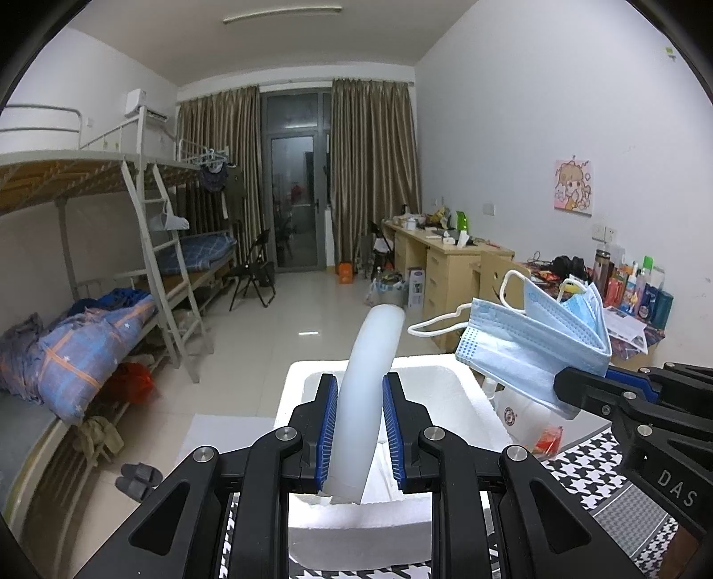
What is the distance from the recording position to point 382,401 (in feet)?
0.395

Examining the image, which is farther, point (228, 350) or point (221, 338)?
point (221, 338)

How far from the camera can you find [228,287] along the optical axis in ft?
10.525

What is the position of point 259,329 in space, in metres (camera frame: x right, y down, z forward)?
(-0.845, 0.167, 2.225)

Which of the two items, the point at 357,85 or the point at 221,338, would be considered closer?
the point at 221,338

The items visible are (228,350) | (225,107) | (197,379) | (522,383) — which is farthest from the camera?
(225,107)

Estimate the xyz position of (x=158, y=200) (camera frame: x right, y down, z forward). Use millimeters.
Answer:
(-1256, -691, 1285)

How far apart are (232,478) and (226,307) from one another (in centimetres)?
291.9

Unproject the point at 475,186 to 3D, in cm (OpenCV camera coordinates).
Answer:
(102.3, -108.2, 207.3)

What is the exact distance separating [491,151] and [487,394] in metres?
2.175

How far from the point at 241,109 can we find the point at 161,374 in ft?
10.554

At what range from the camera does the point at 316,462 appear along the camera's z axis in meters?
0.070

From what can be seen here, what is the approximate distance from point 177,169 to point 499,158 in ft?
8.482

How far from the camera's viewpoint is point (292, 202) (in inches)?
134.41

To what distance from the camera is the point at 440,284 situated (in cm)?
181.8

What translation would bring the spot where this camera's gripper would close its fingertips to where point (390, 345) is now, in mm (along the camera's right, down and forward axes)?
(16, -16, 9)

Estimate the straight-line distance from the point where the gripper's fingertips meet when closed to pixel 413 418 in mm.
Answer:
48

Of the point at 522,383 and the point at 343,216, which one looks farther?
the point at 343,216

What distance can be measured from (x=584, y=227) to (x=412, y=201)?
2.586 meters

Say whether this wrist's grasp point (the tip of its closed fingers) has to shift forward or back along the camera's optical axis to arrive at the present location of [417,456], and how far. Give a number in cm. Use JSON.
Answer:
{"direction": "back", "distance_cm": 5.9}

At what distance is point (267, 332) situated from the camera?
2172 mm

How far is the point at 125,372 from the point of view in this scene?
1.154 metres

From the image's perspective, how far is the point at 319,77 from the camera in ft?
8.488

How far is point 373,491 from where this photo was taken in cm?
26.4

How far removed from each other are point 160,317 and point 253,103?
2960mm

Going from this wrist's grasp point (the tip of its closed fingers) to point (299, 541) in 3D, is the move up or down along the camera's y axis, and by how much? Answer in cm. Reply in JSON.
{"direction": "down", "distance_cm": 11.4}

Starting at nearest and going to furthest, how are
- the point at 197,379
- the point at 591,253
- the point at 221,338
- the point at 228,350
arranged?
the point at 591,253, the point at 197,379, the point at 228,350, the point at 221,338
